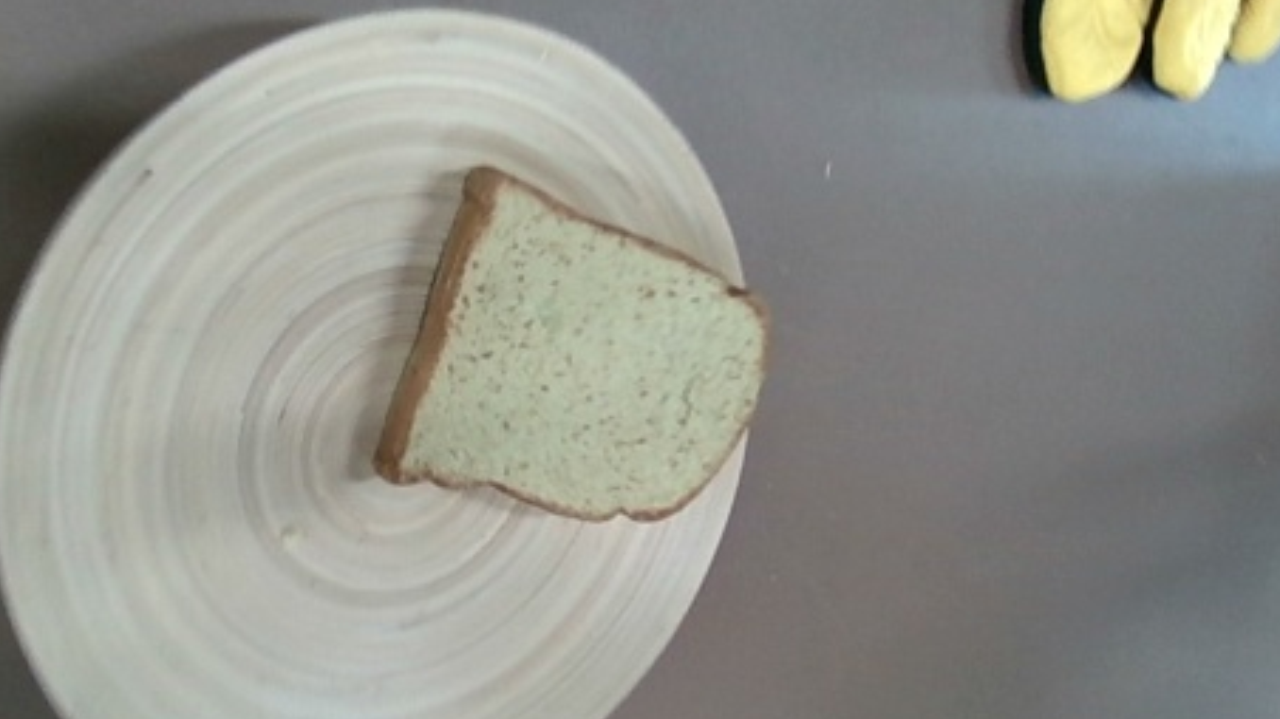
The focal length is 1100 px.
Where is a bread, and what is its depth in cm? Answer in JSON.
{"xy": [581, 375], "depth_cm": 41.1}
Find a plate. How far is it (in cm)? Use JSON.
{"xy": [307, 649], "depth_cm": 41.2}
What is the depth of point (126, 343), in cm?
33.4
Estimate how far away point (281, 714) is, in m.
0.407
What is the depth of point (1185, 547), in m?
0.829
